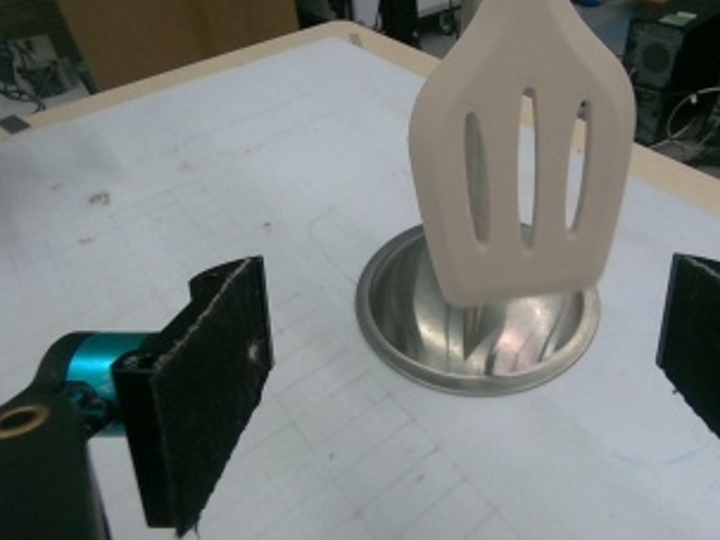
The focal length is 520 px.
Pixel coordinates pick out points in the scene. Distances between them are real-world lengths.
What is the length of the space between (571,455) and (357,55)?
0.523m

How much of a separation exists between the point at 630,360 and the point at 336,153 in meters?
0.295

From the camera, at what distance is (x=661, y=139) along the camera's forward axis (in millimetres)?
1481

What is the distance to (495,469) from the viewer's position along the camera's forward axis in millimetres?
233

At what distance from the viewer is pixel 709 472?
0.216 meters

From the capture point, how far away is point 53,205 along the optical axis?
448 mm

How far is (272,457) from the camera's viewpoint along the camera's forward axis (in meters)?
0.255

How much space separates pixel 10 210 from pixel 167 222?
0.472ft

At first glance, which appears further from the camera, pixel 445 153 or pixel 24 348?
pixel 24 348

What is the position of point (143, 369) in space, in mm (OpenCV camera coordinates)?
(-26, 12, 66)

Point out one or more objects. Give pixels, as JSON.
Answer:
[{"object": "hanging slotted spatula", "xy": [523, 160]}]

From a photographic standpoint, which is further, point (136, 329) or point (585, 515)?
point (136, 329)

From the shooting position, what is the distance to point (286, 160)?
457 mm

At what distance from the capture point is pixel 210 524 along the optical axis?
236 millimetres

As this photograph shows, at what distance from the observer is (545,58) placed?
0.150 meters

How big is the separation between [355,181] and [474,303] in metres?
0.255

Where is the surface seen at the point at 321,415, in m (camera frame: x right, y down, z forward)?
(-0.019, 0.074, 0.268)

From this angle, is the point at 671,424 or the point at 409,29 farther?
the point at 409,29
